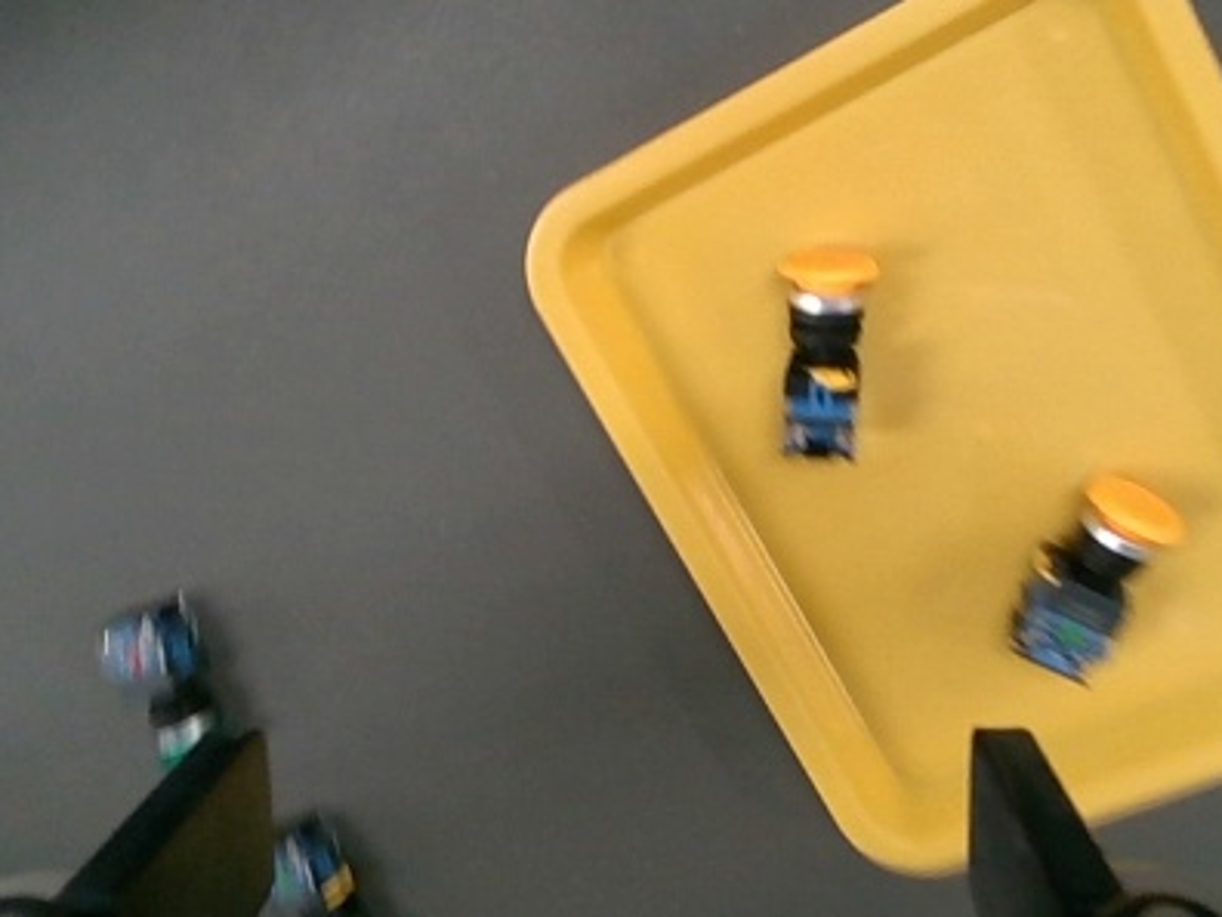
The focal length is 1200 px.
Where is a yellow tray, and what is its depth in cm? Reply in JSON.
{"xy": [1103, 297], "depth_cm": 46.9}
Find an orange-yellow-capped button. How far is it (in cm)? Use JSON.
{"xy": [1130, 507], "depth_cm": 46.6}
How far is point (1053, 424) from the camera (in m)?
0.487
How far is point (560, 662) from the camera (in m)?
0.565
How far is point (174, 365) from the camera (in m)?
0.562
